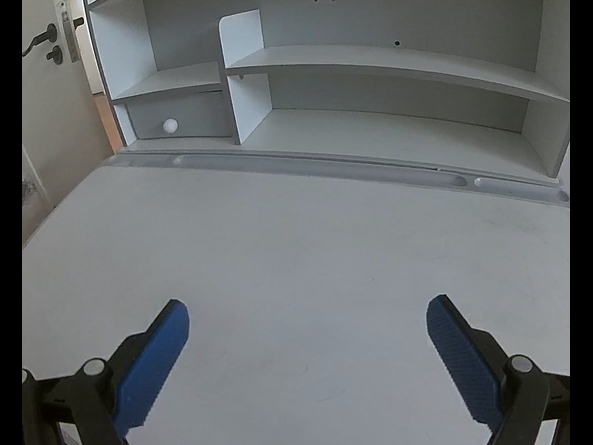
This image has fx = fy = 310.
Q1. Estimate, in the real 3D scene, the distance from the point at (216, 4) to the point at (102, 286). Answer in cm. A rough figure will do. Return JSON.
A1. {"result_cm": 49}

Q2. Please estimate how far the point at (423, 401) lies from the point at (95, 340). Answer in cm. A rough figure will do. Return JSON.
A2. {"result_cm": 28}

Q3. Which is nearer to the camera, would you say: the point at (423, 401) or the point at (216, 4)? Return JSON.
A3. {"result": "point at (423, 401)"}

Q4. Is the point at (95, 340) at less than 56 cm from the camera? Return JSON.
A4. {"result": true}

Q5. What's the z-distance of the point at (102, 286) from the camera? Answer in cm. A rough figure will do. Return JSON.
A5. {"result_cm": 27}

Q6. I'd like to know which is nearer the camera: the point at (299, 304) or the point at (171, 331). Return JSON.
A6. {"result": "point at (171, 331)"}

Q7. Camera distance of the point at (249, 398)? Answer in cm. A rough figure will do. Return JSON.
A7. {"result_cm": 19}

